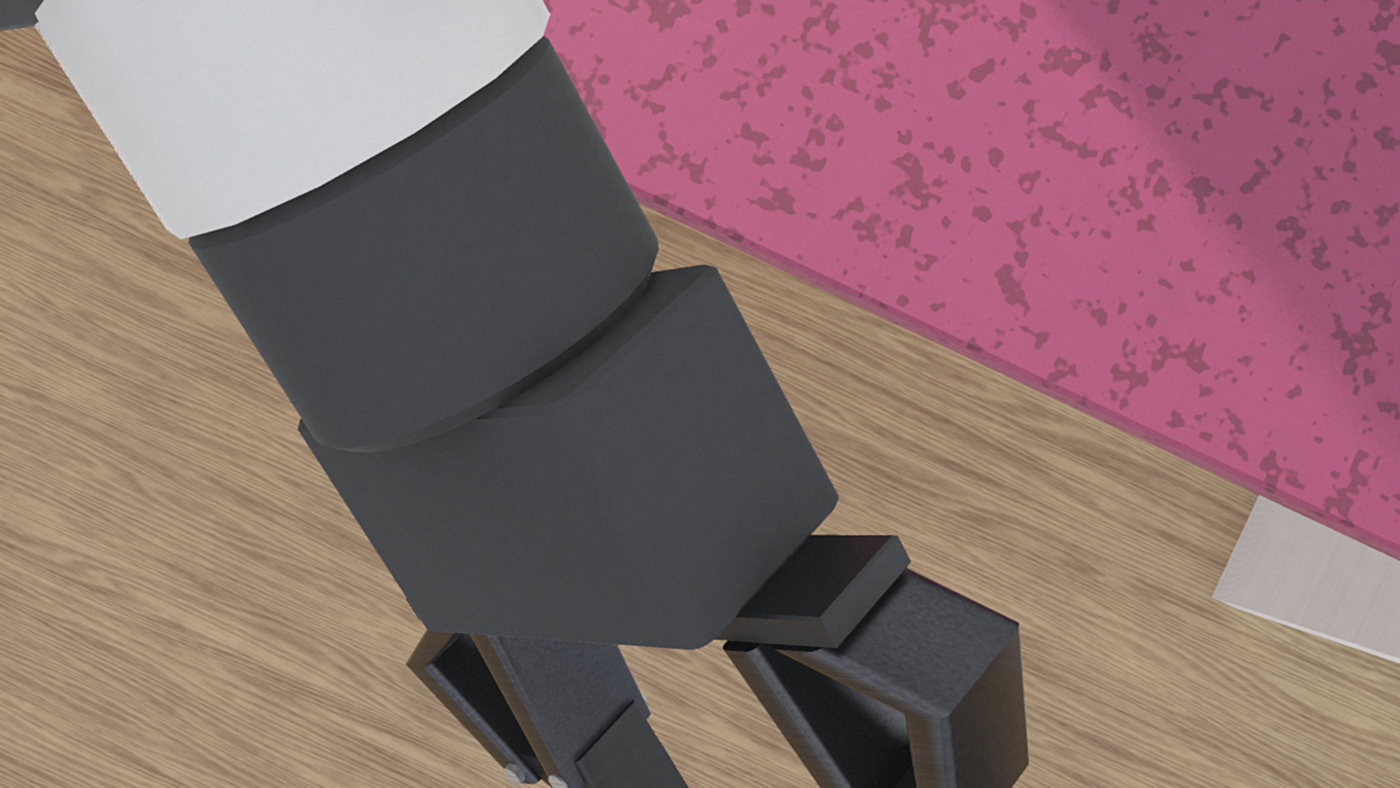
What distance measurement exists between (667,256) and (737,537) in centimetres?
118.1

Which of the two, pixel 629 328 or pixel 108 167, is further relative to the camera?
pixel 108 167

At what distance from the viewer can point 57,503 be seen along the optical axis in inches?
58.06

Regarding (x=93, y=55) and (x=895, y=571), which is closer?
(x=93, y=55)

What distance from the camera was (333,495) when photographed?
147.5 cm

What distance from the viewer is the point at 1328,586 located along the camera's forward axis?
123.9 centimetres

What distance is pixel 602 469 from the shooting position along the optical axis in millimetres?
288

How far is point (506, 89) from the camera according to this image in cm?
28.8

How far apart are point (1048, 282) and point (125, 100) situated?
400mm

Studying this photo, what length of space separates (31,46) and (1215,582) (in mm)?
983

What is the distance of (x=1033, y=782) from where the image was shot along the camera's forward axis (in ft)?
4.826

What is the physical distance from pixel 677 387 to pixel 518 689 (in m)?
0.093

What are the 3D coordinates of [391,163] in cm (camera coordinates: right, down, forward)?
(-4.4, -3.3, 27.9)

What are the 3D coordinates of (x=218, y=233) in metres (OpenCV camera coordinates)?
(-0.072, -0.024, 0.291)

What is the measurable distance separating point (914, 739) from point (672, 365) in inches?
2.64

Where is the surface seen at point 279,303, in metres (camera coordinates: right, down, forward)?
(-0.062, -0.013, 0.290)

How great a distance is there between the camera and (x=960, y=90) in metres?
0.630

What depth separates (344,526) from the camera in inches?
58.05

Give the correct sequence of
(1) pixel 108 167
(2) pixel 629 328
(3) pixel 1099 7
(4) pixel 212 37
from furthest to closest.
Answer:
1. (1) pixel 108 167
2. (3) pixel 1099 7
3. (2) pixel 629 328
4. (4) pixel 212 37

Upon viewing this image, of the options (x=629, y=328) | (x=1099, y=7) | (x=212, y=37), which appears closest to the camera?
(x=212, y=37)

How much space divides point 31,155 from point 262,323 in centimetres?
127.4

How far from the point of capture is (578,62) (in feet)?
2.067
